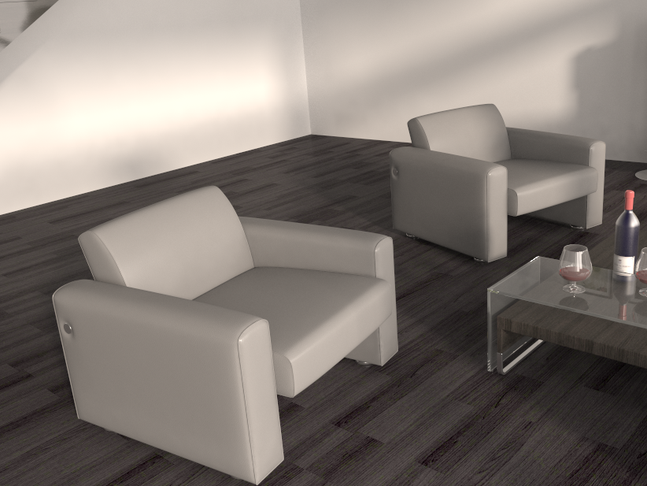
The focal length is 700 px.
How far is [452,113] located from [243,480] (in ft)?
9.02

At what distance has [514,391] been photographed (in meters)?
2.53

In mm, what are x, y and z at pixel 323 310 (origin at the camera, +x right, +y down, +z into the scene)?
(2, 224, 2313)

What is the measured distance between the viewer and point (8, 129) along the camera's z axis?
550 centimetres

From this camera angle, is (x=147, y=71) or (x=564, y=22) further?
(x=147, y=71)

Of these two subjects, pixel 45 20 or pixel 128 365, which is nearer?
pixel 128 365

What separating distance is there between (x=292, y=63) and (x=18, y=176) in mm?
3228

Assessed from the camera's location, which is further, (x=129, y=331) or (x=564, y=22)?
(x=564, y=22)

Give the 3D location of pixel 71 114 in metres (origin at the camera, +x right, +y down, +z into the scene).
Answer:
(-2.11, -1.08, 5.86)

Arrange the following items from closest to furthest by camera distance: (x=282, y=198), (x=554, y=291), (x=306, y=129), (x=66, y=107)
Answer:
(x=554, y=291), (x=282, y=198), (x=66, y=107), (x=306, y=129)

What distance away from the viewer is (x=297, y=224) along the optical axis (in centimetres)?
283

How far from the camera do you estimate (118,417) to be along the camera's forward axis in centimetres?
236

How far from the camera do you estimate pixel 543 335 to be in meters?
2.44

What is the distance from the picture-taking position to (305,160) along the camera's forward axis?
6654 mm

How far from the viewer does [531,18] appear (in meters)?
5.84

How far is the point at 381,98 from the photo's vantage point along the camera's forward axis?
7.16m

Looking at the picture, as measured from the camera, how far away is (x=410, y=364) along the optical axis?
278 cm

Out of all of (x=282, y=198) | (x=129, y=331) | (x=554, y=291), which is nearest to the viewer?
(x=129, y=331)

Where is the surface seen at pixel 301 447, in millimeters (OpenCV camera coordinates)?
(-74, 674, 2313)

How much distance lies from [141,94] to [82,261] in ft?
8.12

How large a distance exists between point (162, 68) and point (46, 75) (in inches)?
43.9

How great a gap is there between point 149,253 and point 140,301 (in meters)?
0.32

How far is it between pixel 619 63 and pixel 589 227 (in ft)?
6.78
